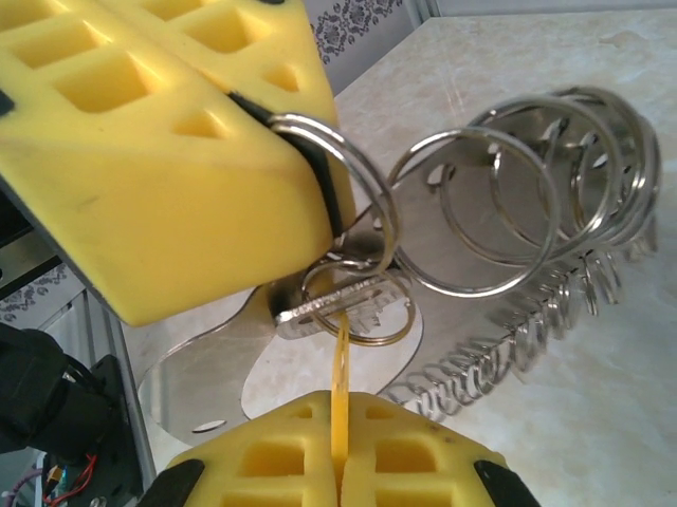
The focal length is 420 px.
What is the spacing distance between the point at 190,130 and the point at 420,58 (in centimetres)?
68.7

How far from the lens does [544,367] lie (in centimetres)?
27.3

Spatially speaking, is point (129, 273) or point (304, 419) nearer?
point (129, 273)

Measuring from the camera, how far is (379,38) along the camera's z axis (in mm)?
755

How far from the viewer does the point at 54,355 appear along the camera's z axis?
36.7cm

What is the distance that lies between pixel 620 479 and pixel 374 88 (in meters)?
0.59

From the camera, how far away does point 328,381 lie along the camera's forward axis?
0.34 meters

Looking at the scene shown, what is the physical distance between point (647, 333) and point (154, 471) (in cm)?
39.8

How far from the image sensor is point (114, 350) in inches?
20.30

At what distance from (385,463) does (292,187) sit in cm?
5.1

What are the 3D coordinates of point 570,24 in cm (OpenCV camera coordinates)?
(29.2, -29.4, 51.8)

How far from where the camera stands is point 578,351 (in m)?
0.27

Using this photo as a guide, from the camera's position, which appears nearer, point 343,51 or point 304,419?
point 304,419

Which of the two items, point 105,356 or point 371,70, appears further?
point 371,70

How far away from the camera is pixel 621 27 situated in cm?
46.7

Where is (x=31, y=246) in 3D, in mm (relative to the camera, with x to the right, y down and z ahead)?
(-78, -3, 104)

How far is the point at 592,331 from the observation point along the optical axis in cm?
27.4
